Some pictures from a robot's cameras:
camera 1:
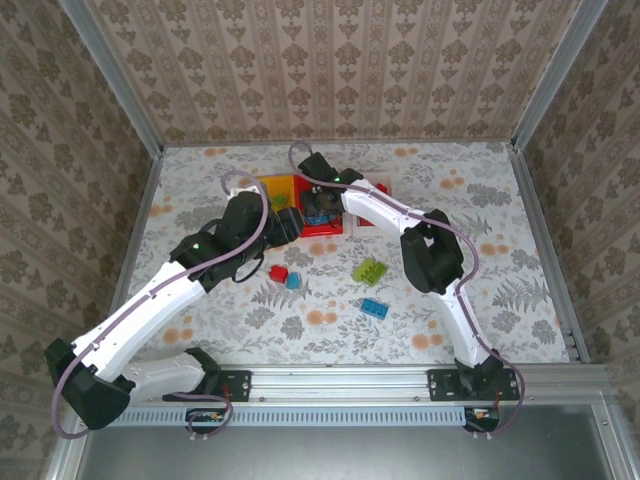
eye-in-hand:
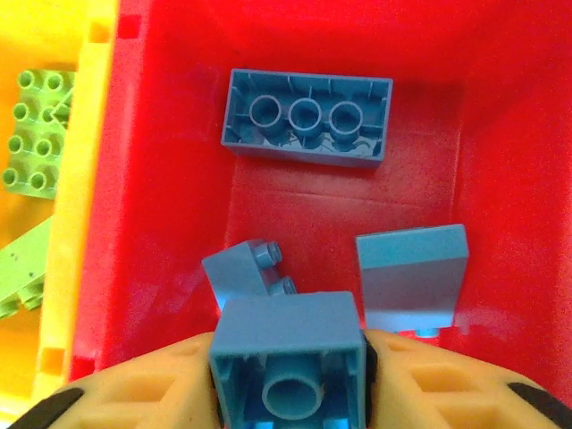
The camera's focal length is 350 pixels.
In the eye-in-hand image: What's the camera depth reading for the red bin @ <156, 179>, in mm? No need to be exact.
102 millimeters
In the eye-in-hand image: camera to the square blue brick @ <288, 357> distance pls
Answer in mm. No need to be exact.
76 millimeters
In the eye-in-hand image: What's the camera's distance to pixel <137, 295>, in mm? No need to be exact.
99 millimeters
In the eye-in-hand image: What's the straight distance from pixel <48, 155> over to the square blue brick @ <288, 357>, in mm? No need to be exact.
156 millimeters
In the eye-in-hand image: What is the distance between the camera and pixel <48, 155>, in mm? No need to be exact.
164 millimeters
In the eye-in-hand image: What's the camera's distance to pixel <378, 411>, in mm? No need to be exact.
74 millimeters
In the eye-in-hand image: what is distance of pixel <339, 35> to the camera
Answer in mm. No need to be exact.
122 millimeters
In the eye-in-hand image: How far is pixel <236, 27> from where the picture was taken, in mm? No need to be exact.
123 millimeters
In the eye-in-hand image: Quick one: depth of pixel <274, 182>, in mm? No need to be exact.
158 millimeters
